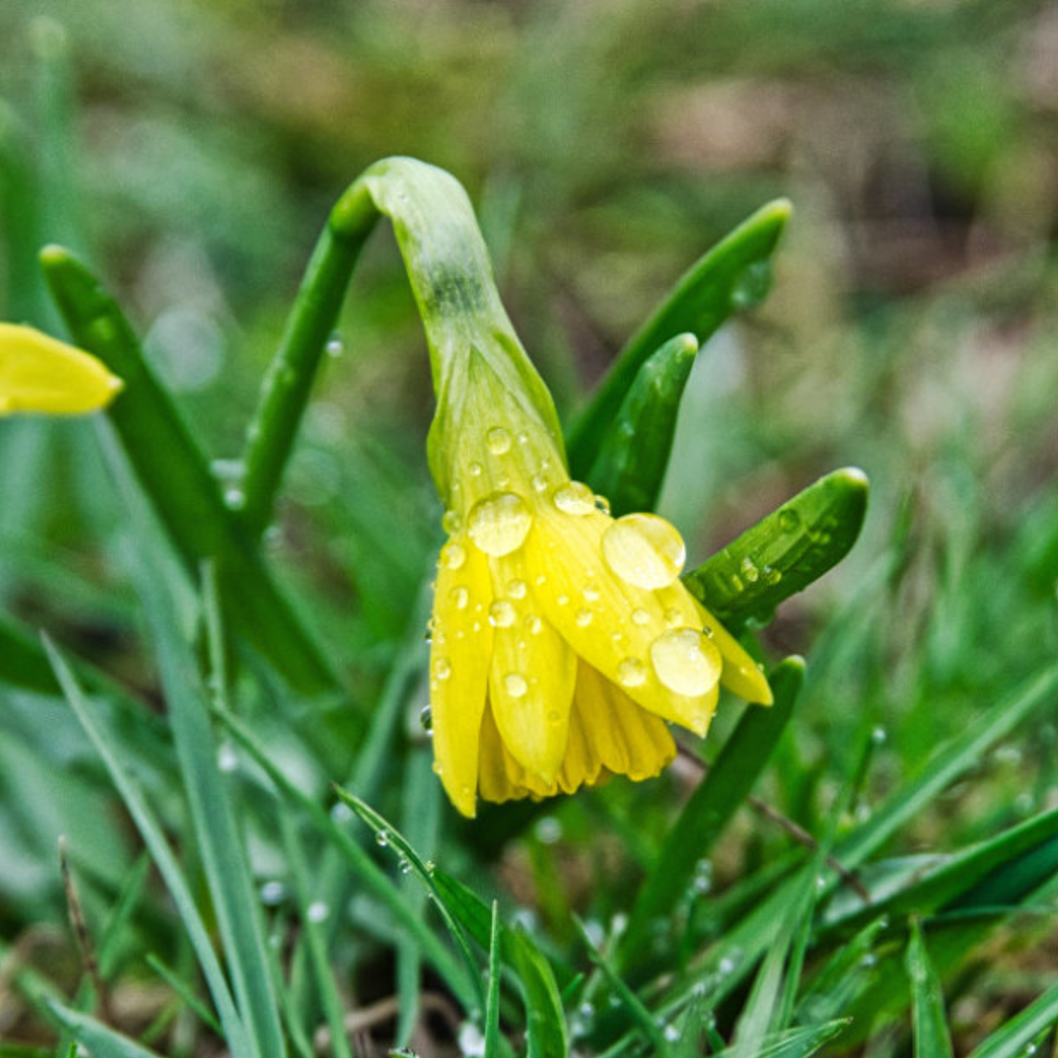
[request] will need to grip the green stem at pixel 300,352, how wide is it
Use centimeters.
[reply] 0.3 cm
[request] Would you mind estimating how wide the narrow green leaf at pixel 186,480 is (centimeters)?
[reply] 0.6 cm
